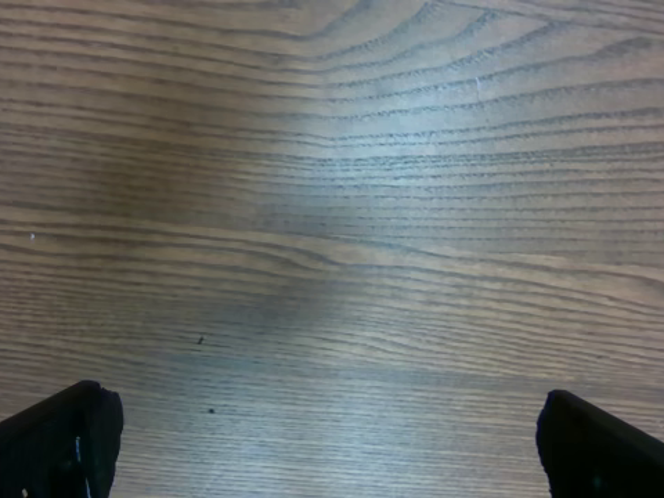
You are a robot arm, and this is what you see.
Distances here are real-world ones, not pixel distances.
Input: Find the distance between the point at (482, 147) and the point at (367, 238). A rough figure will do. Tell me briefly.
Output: About 8 cm, straight-line.
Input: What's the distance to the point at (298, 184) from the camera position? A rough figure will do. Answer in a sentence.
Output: I'd estimate 23 cm.
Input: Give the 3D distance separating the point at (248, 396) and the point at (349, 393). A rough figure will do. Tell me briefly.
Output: approx 6 cm
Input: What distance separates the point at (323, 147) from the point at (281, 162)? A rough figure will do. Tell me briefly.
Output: Somewhere around 2 cm.
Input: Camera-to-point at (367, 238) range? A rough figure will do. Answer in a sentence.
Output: It's about 24 cm away.
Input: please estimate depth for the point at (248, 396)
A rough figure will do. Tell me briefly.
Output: Approximately 25 cm.
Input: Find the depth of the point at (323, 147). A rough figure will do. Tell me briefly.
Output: Approximately 23 cm.
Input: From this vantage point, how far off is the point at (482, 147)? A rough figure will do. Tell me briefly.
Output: 24 cm.
